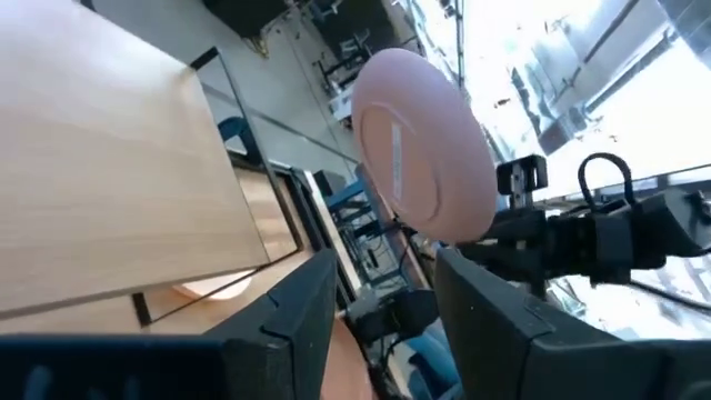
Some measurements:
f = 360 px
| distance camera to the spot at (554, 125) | 4.13 meters |
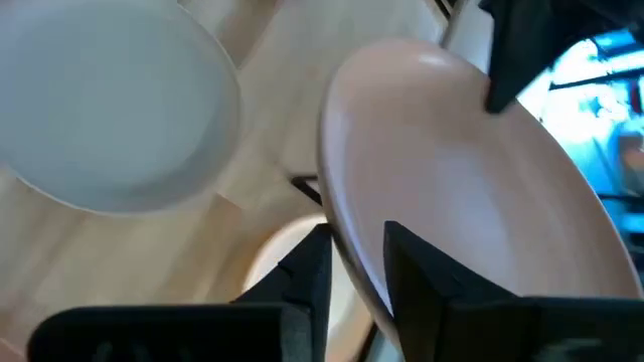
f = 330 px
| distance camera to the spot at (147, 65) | 0.28 meters |
